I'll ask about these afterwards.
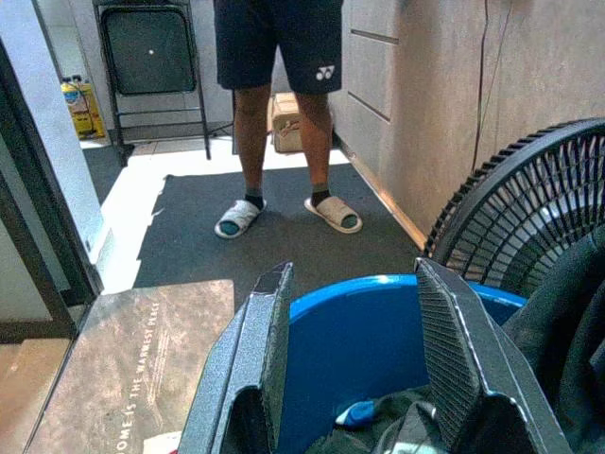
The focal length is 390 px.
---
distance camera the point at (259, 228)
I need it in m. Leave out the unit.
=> 1.34
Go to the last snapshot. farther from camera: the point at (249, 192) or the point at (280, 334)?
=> point at (249, 192)
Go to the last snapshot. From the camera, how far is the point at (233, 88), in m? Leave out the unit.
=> 1.13
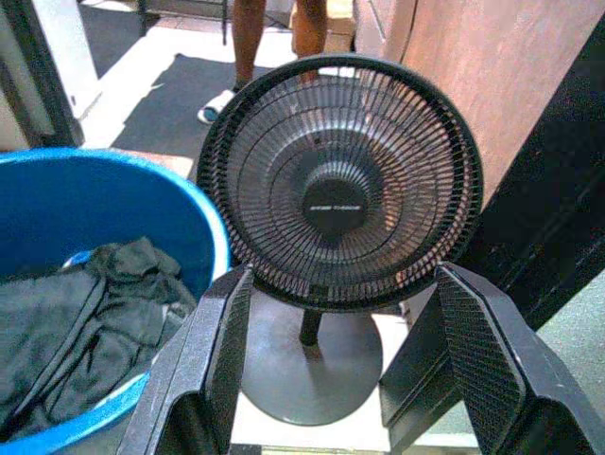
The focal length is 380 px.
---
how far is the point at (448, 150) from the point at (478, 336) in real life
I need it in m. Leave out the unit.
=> 0.38
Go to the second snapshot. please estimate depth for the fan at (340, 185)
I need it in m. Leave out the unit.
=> 0.46
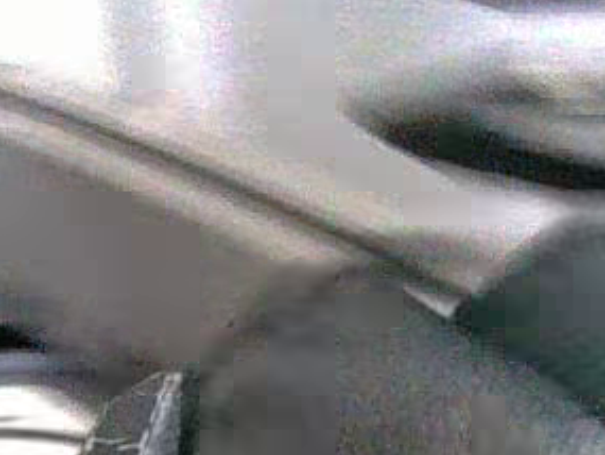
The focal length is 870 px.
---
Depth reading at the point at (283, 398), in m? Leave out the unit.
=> 0.11
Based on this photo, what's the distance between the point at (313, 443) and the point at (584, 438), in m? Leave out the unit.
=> 0.03
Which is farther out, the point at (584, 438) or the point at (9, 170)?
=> point at (9, 170)
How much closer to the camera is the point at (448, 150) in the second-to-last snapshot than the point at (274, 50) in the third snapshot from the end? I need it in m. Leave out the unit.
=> 0.69
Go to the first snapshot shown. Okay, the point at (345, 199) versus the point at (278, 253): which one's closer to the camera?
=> point at (278, 253)
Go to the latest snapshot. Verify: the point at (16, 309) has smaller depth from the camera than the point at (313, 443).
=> No
